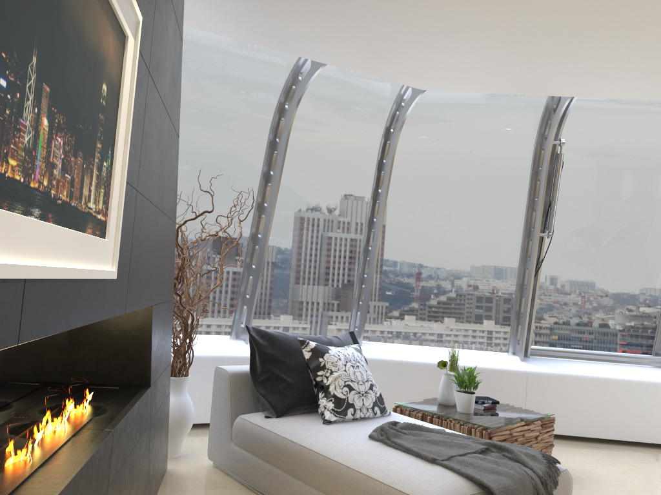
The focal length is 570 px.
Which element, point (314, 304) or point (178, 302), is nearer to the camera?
point (178, 302)

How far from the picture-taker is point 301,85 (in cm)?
481

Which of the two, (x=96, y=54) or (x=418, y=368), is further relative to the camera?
(x=418, y=368)

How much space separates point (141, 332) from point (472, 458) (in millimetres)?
1781

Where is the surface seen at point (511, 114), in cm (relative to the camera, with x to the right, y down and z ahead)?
(171, -126, 541)

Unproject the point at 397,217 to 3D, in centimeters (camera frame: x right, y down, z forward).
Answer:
(69, -31, 587)

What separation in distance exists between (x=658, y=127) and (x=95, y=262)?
545 centimetres

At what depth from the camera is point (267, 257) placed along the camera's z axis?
551cm

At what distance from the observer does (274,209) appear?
16.7ft

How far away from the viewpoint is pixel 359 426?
354cm

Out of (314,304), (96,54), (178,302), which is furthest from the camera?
(314,304)

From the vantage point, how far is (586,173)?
5603 mm

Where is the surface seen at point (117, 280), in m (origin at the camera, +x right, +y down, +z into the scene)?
(-0.68, 0.11, 1.84)

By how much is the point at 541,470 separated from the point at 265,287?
3.25 metres

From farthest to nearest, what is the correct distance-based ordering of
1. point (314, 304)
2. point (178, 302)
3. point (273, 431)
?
point (314, 304), point (178, 302), point (273, 431)

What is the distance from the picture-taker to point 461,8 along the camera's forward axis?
3.18m

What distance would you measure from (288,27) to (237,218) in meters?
2.11

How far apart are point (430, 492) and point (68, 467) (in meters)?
1.60

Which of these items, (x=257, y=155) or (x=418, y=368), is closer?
(x=257, y=155)

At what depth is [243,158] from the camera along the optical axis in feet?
16.9

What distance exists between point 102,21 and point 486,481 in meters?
2.44

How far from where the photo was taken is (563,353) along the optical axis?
583 cm

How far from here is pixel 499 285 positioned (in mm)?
5921
